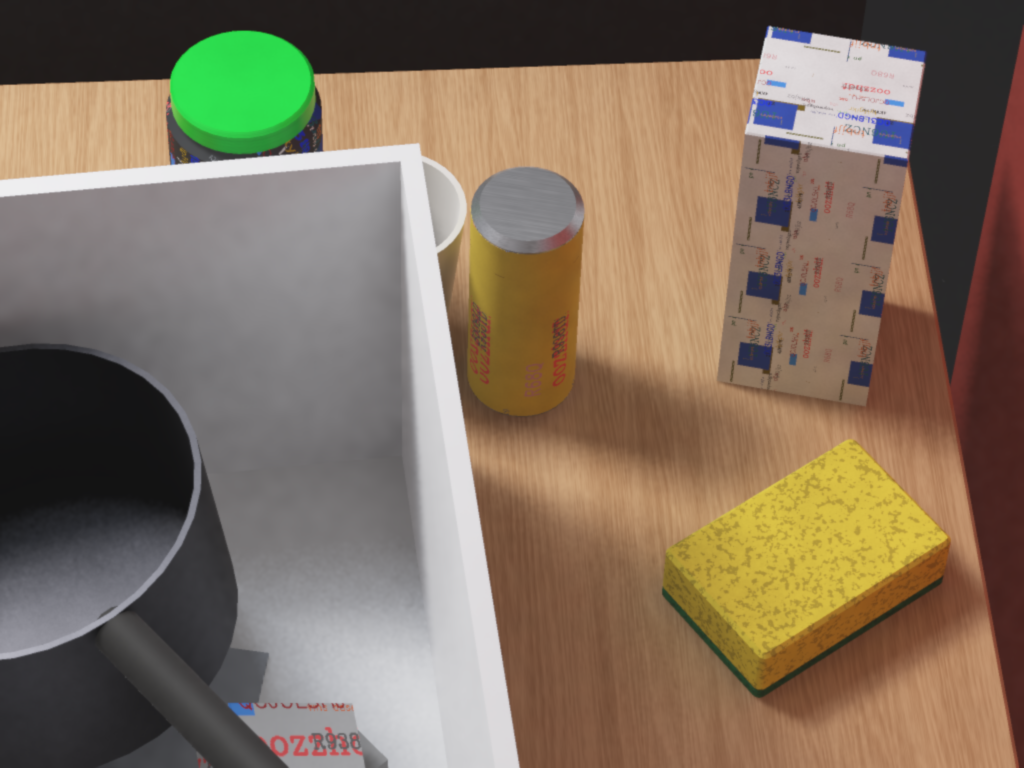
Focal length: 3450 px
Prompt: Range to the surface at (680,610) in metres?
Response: 1.62 metres

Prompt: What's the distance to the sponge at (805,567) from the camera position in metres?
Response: 1.60 metres

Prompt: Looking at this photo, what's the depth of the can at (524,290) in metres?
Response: 1.61 metres

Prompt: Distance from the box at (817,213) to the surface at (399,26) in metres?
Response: 0.44 metres

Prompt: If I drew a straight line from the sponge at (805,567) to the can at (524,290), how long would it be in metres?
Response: 0.18 metres

